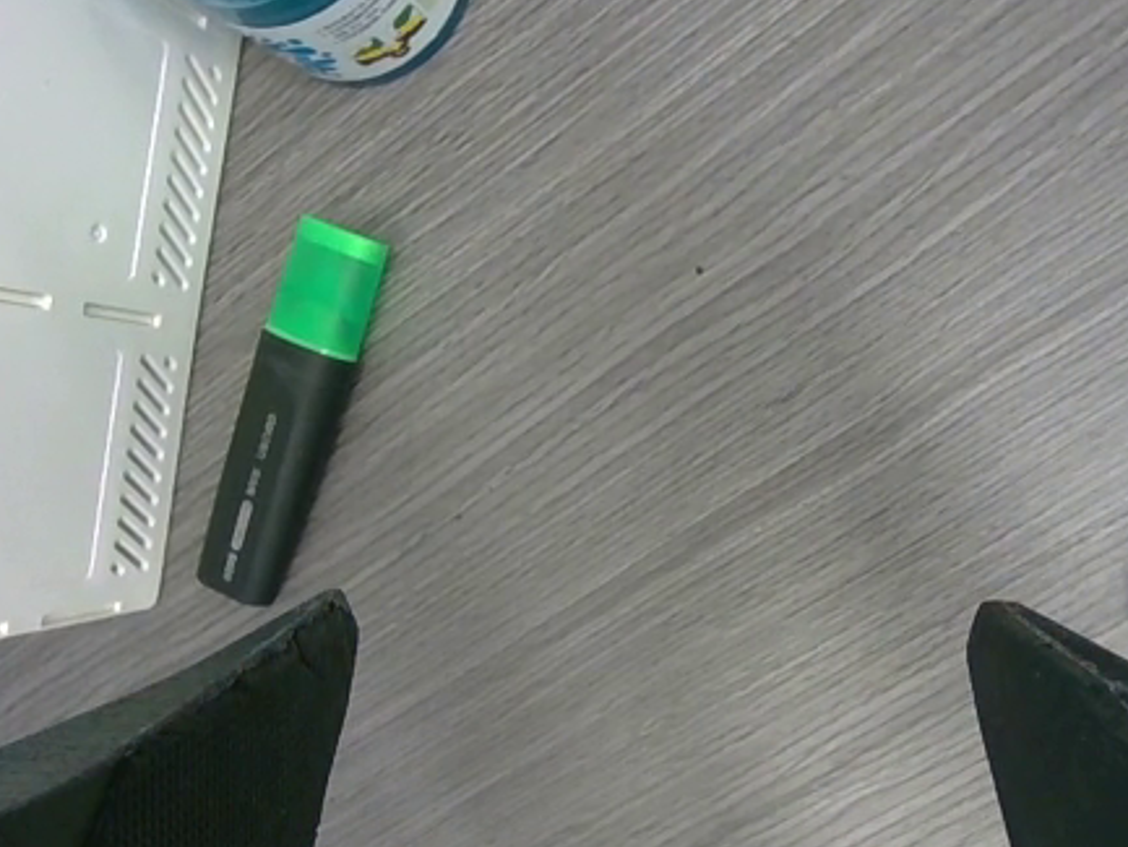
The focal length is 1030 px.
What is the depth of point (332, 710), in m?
0.14
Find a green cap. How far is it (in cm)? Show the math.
Location: (332, 282)
Endpoints: (311, 348), (348, 233)
Span in pixels = √((348 - 311)² + (348 - 233)²) = 121 px
Real span ≈ 3.1 cm
Distance = focal length · real span / span in pixels = 1030 · 3.1 / 121 = 26.4 cm
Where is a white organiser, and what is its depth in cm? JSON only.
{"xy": [63, 95], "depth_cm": 23.3}
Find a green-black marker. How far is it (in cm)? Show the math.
Location: (313, 334)
Endpoints: (229, 594), (349, 234)
Span in pixels = √((349 - 229)² + (594 - 234)²) = 379 px
Real span ≈ 10.3 cm
Distance = focal length · real span / span in pixels = 1030 · 10.3 / 379 = 28.0 cm
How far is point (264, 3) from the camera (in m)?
0.23
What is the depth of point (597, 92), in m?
0.26
